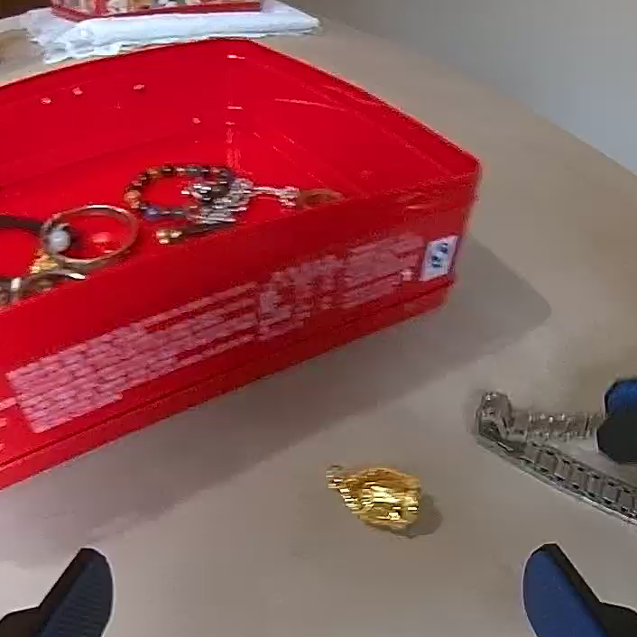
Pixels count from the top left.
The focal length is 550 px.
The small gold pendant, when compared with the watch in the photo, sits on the left.
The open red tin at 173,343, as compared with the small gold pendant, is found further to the left in the image.
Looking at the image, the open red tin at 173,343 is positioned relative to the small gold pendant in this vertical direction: up.
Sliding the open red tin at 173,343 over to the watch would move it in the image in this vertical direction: down.
